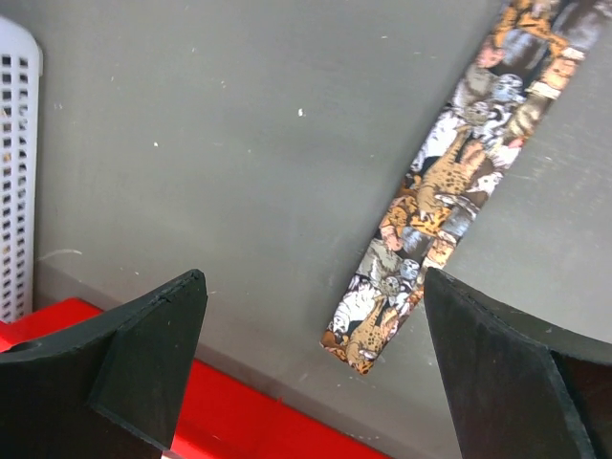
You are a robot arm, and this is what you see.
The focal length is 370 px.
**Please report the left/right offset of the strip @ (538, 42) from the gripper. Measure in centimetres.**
10.5 cm to the right

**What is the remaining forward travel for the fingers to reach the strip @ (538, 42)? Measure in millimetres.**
around 98 mm

